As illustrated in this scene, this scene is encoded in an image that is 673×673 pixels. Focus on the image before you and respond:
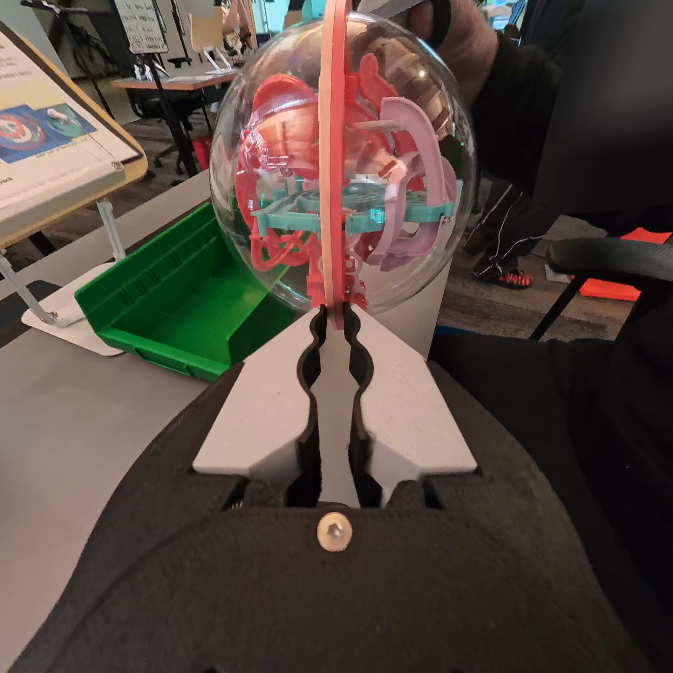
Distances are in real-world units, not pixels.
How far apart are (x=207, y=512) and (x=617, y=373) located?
1.165 ft

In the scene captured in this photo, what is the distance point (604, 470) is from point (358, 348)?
0.991ft

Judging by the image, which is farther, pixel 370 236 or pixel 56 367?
pixel 56 367

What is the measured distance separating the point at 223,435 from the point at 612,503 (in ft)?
1.123

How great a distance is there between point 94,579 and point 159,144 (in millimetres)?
4588

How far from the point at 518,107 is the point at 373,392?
1.086 feet

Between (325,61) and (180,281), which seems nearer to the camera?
(325,61)

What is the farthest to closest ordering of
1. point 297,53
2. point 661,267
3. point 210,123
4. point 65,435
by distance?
point 210,123
point 661,267
point 65,435
point 297,53

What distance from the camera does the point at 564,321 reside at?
1343mm

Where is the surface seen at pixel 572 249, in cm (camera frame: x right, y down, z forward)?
(33.9, -12.6, 40.6)

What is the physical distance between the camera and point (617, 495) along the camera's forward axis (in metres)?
0.241

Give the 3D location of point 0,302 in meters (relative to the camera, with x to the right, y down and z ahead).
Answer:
(-0.567, -0.057, 0.476)

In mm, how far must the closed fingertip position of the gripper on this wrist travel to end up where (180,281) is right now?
386

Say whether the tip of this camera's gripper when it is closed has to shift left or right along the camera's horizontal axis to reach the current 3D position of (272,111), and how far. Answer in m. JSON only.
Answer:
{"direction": "left", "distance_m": 0.027}

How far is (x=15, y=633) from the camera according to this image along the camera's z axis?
21.4 cm

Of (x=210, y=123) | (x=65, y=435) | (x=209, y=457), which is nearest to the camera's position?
(x=209, y=457)

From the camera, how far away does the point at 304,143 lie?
117 millimetres

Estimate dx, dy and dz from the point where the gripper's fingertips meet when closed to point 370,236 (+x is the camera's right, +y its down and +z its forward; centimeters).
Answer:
(1.6, -3.1, -2.1)

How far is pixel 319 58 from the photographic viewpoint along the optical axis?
0.115 m

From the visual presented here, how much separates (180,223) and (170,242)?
1.41 inches

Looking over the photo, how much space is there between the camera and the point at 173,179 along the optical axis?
268.5 centimetres

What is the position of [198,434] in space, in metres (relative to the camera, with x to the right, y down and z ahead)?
(-0.034, 0.025, 0.071)

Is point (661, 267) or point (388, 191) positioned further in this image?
point (661, 267)

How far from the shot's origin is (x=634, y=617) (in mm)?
212

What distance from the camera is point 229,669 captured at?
0.119ft

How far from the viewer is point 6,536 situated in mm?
256

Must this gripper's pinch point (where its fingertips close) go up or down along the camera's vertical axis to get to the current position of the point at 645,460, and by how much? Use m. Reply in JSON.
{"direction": "down", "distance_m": 0.112}
